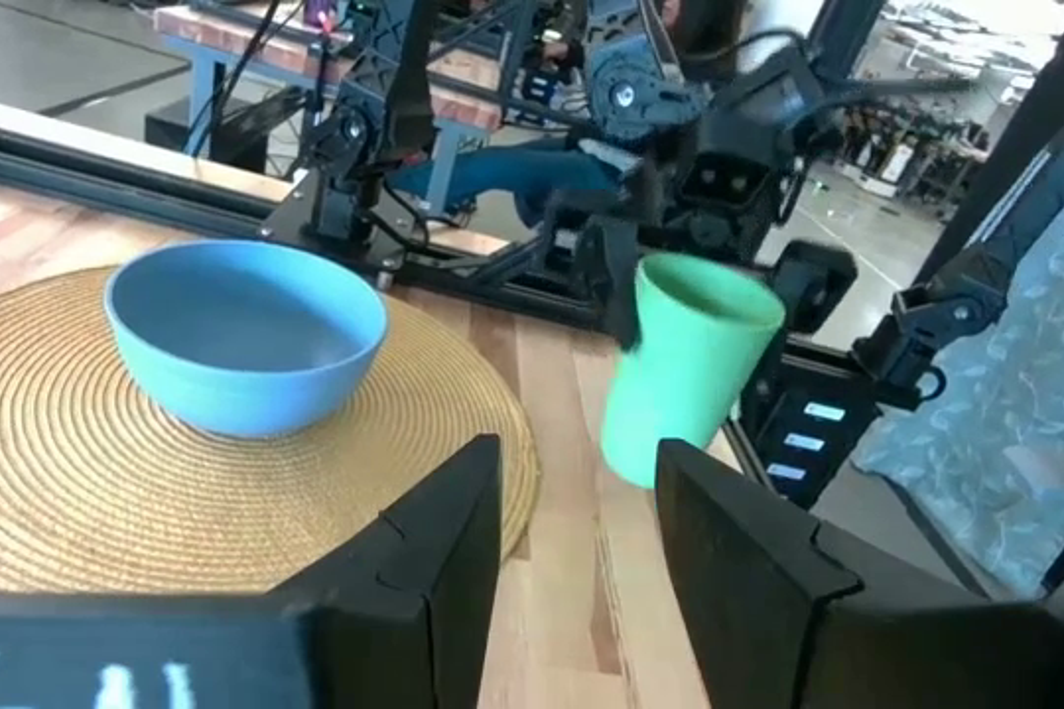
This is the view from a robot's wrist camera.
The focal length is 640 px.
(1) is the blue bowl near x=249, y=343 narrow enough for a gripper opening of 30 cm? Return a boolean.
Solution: True
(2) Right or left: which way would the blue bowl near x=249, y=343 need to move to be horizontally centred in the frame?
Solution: Right.
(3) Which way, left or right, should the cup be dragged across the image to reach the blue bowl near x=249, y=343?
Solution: Left.
